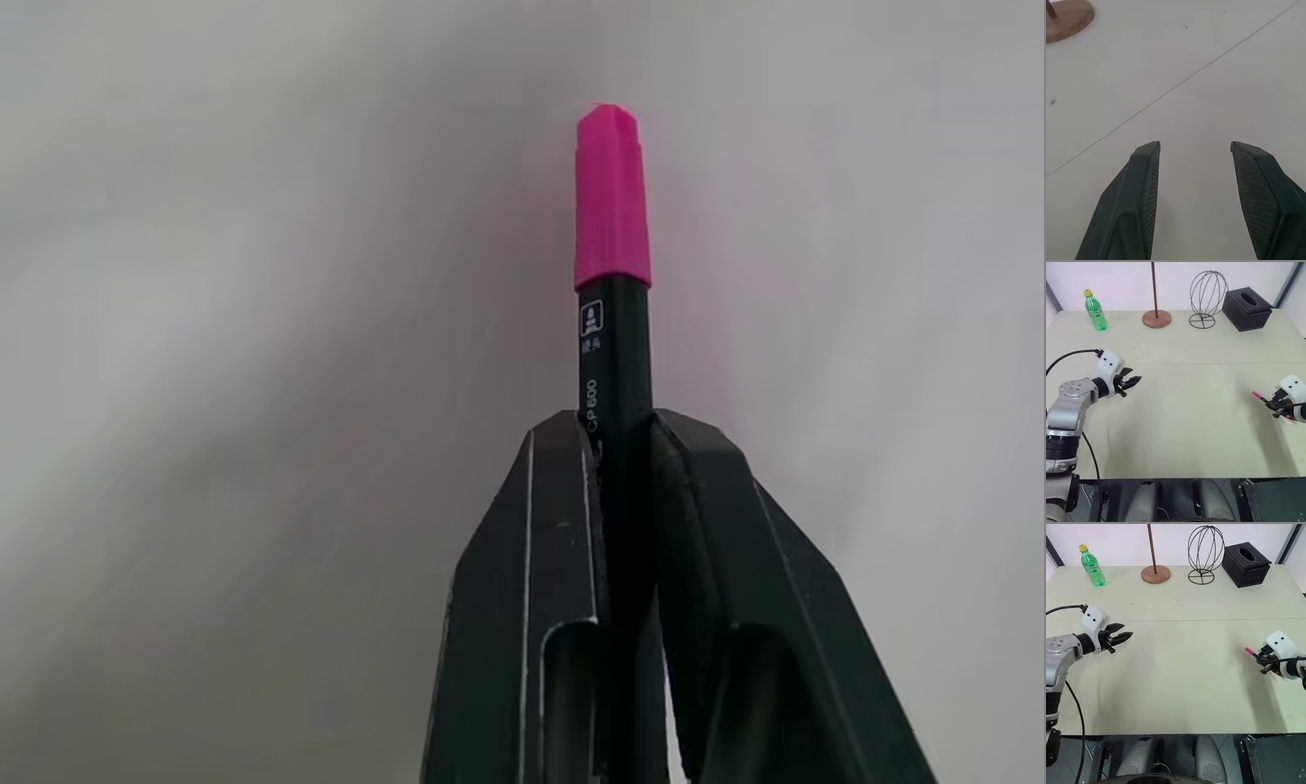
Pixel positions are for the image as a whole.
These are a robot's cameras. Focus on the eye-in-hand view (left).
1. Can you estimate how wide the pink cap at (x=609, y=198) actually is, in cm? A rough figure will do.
~1 cm
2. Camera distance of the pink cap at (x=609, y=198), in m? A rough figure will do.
~0.10 m
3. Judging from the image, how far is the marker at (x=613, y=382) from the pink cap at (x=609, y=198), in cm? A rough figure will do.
~3 cm
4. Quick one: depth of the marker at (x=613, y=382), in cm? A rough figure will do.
~9 cm
